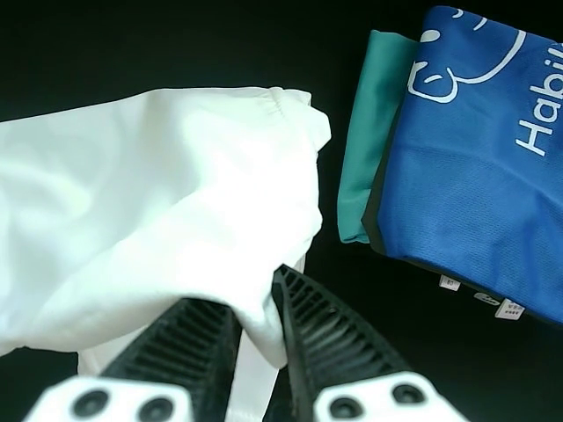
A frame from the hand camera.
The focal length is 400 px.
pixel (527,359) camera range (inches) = 10.9
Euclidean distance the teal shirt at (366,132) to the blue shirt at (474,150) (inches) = 2.6
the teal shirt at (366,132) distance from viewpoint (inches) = 9.9
